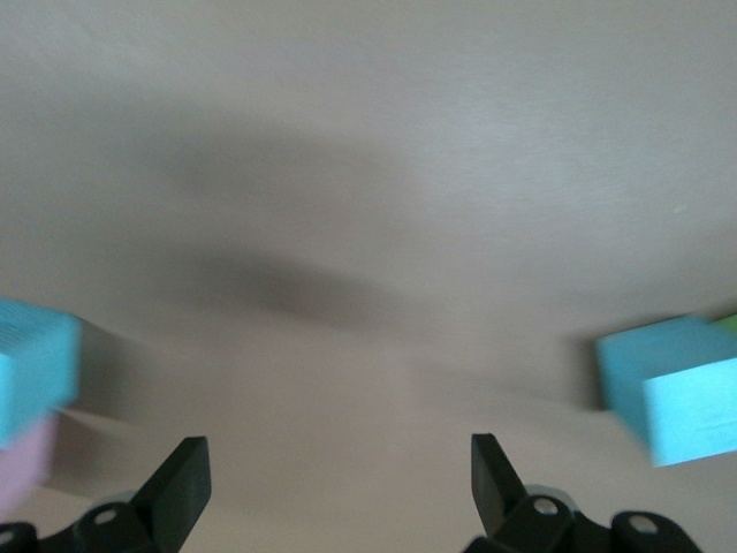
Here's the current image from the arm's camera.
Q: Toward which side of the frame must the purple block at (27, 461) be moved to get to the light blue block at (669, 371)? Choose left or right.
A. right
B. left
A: A.
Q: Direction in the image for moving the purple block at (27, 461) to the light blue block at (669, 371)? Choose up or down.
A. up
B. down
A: A.
